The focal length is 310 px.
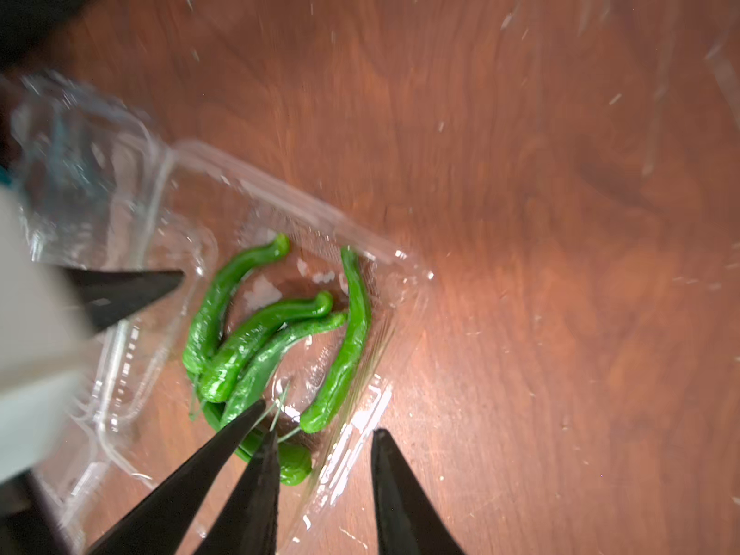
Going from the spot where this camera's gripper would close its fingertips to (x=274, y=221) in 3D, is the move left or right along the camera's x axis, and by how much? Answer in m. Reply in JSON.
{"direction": "left", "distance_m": 0.047}

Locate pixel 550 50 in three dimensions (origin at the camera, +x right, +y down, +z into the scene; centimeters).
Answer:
(7.6, -9.1, 14.3)

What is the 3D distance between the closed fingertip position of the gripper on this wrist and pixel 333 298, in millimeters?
89

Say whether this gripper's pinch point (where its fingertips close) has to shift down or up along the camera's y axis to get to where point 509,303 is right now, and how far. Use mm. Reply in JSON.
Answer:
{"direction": "up", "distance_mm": 39}

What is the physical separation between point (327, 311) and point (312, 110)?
102 millimetres

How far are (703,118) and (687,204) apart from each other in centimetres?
3.1

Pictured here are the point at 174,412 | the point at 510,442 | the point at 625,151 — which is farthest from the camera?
the point at 174,412

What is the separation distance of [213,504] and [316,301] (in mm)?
171

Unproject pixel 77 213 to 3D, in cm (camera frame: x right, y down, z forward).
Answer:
(-22.0, -4.5, 21.0)

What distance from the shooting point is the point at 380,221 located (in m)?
0.17

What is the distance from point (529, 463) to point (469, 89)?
173mm

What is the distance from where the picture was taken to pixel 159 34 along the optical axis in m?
0.18

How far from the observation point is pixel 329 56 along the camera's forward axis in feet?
0.53

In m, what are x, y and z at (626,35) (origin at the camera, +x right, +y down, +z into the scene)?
(0.102, -0.091, 0.138)

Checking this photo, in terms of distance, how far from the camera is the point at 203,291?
19.4cm

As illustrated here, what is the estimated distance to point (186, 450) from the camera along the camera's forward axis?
0.707 ft

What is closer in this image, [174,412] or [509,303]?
[509,303]

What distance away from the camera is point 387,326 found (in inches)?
6.79

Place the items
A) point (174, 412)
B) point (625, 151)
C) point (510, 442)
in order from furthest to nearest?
point (174, 412)
point (510, 442)
point (625, 151)

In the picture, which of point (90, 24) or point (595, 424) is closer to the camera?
point (595, 424)

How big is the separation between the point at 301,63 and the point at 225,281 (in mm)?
122

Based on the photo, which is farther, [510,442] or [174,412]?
[174,412]

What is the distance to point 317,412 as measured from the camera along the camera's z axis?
17.6 cm

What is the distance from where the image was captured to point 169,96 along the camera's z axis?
18.3 cm

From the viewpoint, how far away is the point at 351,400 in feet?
0.60

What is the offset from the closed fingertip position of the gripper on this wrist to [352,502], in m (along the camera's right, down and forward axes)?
(-0.001, 0.078, 0.096)

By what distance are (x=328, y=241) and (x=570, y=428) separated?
0.15 metres
